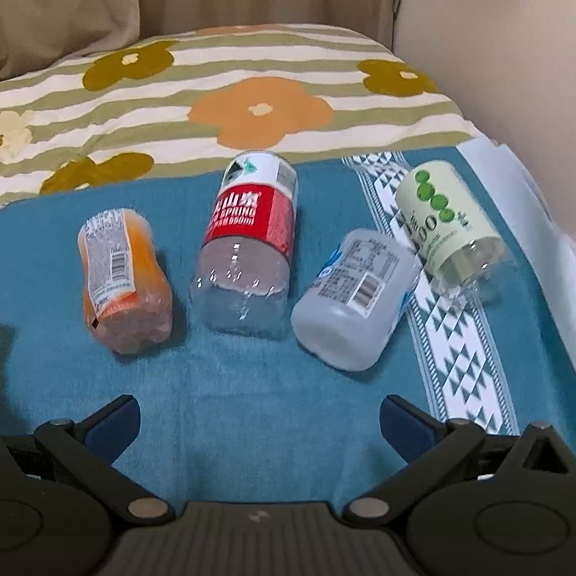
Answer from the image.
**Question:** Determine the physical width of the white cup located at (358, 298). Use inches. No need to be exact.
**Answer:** roughly 2 in

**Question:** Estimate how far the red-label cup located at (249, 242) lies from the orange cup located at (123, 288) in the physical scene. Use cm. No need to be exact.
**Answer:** Close to 8 cm.

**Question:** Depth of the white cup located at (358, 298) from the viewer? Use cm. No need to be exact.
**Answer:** 20 cm.

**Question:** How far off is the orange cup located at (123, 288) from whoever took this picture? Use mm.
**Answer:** 207 mm from the camera.

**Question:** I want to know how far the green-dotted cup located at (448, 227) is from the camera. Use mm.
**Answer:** Roughly 233 mm.

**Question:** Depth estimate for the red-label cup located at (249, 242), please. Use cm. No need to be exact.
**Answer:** 22 cm.

